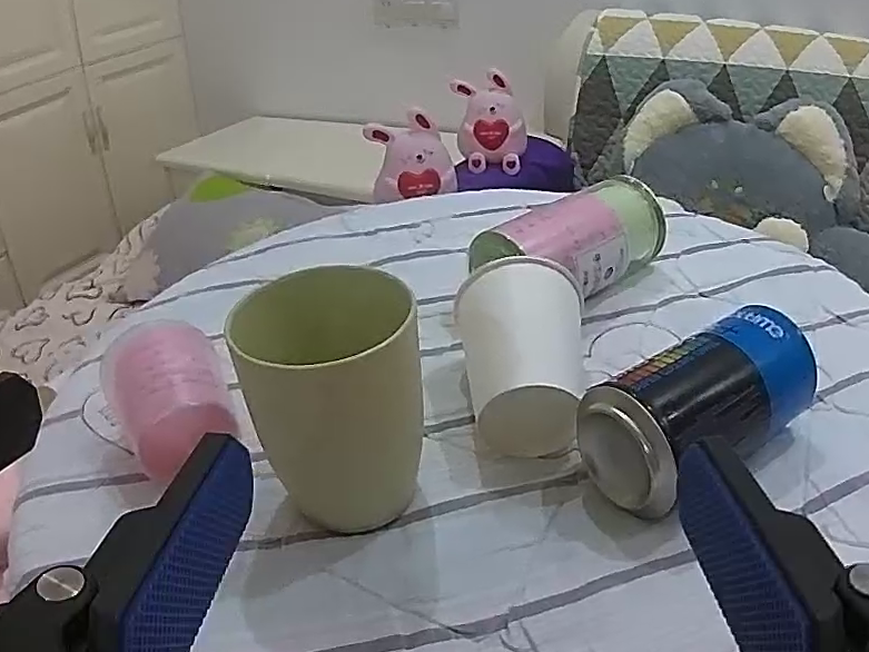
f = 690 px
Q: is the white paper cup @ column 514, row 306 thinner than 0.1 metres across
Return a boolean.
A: True
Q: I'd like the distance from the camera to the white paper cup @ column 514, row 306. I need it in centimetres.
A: About 33.8 centimetres.
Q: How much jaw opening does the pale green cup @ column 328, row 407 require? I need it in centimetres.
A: Best guess: 6.8 centimetres.
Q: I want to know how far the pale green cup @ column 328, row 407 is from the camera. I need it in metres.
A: Roughly 0.243 metres from the viewpoint.
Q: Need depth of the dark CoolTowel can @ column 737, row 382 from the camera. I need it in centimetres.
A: About 27.5 centimetres.
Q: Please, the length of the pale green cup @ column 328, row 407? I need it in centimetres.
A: Looks like 11.5 centimetres.
